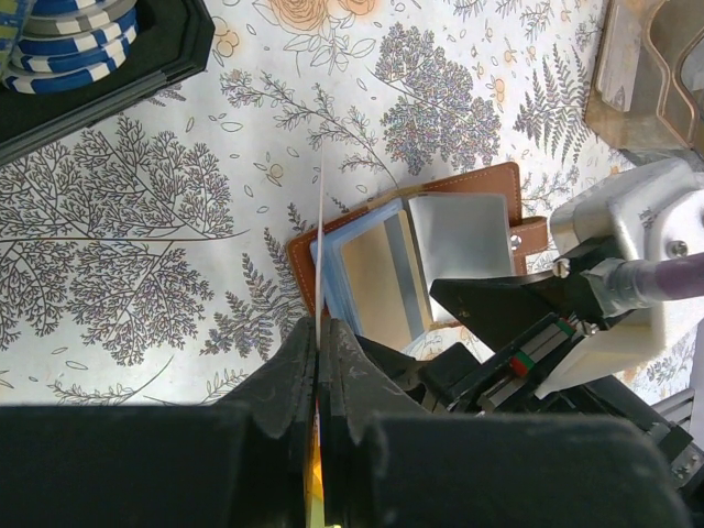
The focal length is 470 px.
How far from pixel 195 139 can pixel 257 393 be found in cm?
16.5

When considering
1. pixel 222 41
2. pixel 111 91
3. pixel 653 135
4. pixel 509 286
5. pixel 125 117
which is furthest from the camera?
pixel 653 135

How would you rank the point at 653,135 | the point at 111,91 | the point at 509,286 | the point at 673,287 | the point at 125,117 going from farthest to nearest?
the point at 653,135, the point at 509,286, the point at 125,117, the point at 111,91, the point at 673,287

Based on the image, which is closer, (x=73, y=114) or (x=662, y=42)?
(x=73, y=114)

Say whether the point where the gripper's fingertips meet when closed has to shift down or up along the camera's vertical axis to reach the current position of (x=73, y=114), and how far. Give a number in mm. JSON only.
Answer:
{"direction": "up", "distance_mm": 66}

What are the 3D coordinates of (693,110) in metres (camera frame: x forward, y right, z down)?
(0.448, 0.314, -0.141)

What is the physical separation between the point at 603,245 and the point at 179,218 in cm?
17.1

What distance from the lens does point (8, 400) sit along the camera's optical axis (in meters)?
0.180

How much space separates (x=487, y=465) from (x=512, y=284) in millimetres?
226

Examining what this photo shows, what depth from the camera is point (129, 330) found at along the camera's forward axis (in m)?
0.207

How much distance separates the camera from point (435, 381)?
6.43 inches

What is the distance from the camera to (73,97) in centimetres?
13.9

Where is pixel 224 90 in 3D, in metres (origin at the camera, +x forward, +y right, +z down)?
(0.223, -0.061, -0.083)

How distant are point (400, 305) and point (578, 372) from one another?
0.436 feet

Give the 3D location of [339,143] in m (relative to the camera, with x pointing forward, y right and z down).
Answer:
(0.269, -0.008, -0.068)

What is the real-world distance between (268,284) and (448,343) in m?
0.161

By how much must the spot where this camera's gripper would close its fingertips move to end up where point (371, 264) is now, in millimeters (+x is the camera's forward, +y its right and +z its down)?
(125, 20, -20)

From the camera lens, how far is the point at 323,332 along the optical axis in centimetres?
12.5

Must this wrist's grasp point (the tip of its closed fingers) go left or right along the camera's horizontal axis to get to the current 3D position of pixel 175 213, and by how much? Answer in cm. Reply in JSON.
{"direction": "left", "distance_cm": 7.2}

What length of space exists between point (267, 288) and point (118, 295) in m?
0.075

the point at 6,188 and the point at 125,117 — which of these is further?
the point at 125,117

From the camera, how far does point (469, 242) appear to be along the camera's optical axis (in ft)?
0.943

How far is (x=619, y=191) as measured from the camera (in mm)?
137

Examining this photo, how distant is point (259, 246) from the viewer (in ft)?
0.799

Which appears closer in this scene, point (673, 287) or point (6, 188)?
point (673, 287)

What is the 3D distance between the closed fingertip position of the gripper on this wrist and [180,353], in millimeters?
107

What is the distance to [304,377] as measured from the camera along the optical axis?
9.2 centimetres
